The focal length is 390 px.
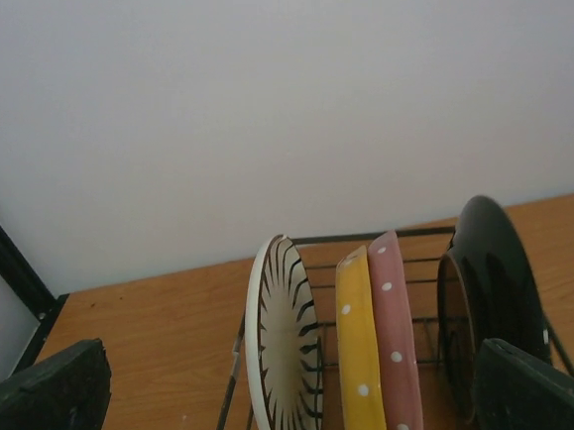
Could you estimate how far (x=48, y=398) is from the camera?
7.1 cm

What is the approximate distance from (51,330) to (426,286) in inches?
21.48

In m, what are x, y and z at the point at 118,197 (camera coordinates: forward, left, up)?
(0.558, 0.243, 0.025)

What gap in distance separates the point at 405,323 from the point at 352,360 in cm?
4.2

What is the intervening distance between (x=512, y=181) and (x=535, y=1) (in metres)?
0.250

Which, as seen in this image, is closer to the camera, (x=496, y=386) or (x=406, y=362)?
(x=496, y=386)

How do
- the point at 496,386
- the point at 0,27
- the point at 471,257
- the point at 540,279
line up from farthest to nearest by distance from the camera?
the point at 540,279 > the point at 0,27 > the point at 471,257 > the point at 496,386

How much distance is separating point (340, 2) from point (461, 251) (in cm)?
32.1

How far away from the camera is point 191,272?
2.018ft

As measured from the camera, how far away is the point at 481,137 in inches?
21.86

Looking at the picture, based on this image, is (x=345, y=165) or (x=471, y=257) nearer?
(x=471, y=257)

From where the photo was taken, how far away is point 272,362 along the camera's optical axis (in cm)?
30.3

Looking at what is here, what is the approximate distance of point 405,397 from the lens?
23.6cm

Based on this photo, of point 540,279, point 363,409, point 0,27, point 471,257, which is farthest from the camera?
point 540,279

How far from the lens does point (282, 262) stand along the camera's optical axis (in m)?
0.383

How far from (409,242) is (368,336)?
1.211 feet

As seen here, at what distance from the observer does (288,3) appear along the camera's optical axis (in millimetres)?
443

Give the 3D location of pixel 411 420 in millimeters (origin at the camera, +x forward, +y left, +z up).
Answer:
(235, -77, -127)

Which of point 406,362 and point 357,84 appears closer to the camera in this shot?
point 406,362

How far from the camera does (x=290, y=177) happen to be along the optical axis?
0.563 m

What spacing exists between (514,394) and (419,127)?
507 millimetres

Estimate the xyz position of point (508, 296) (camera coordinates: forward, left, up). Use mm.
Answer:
(232, -134, -49)

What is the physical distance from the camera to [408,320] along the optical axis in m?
0.249
